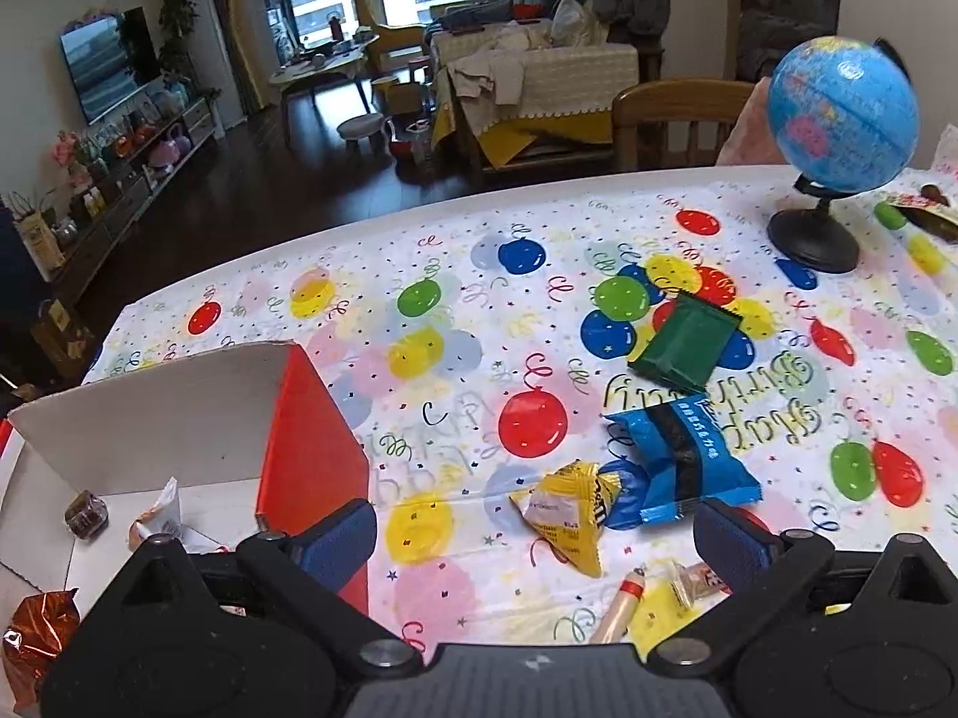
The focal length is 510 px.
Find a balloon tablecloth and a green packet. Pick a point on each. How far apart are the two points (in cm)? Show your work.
Balloon tablecloth: pixel (913, 372), depth ≈ 31.4 cm
Green packet: pixel (684, 341), depth ≈ 33.9 cm
Difference in the image plane ≈ 19.1 cm
Depth difference = 33.9 - 31.4 = 2.5 cm
Straight-line distance = sqrt(difference in the image plane^2 + depth difference^2) = sqrt(19.1^2 + 2.5^2) = 19.3 cm
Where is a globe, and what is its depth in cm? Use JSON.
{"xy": [843, 113], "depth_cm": 28.3}
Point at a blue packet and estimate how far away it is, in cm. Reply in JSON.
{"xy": [680, 463], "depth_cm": 24.8}
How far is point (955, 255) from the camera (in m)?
0.406
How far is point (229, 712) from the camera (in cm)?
4.2
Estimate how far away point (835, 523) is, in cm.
24.9
